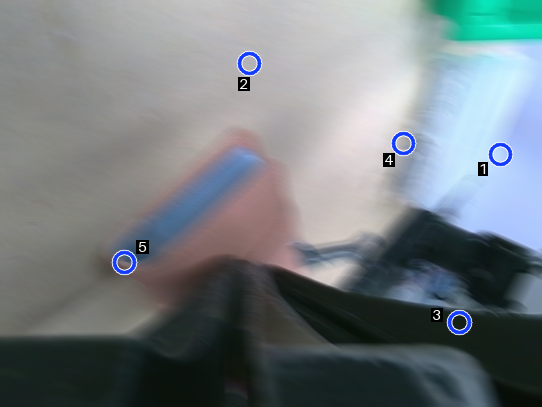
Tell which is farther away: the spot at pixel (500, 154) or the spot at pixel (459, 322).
That's the spot at pixel (500, 154).

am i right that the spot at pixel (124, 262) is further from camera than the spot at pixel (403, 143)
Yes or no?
no

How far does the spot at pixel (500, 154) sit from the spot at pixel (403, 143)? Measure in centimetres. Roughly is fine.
roughly 48 cm

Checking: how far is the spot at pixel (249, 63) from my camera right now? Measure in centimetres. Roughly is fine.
It's about 15 cm away.

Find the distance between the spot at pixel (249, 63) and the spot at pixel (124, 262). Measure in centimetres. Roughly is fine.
Close to 9 cm.

